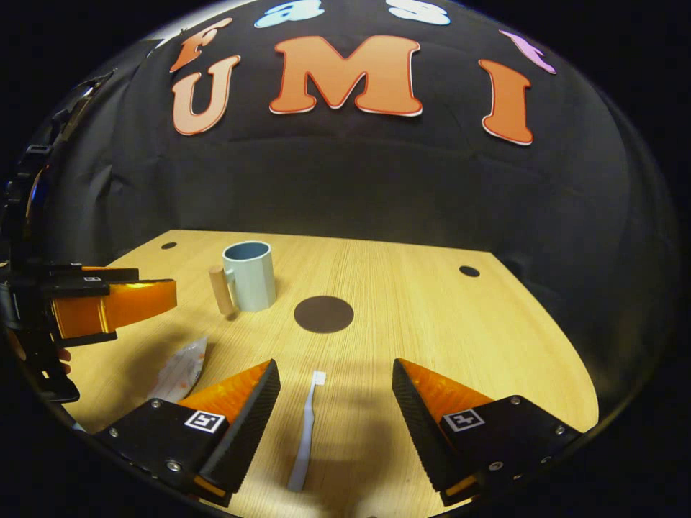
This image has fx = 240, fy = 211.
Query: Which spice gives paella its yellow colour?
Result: Saffron
Query: Tell me the distance from the camera to the surface at (327, 438). I need it in m. Answer in a sentence.
Result: It's about 0.152 m away.
Query: How far into the scene is the spot @ (180, 370), counting from the camera? I need it in m. Answer in a sentence.
Result: The spot @ (180, 370) sits about 0.186 m away.
Query: Find the depth of the spot @ (323, 314). I need it in m. Tell me briefly.
Result: 0.332 m, roughly.
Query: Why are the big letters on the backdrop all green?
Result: They aren't green; the big letters are mostly orange, with some smaller ones in blue and purple.
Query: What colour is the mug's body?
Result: Pale blue-grey
Query: closest to cam between the white toothbrush @ (306, 430) and the surface at (426, 185)? Answer in a sentence.
Result: It's the white toothbrush @ (306, 430).
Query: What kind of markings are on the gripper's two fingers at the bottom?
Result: Each has a square black-and-white tag, like a simple code.
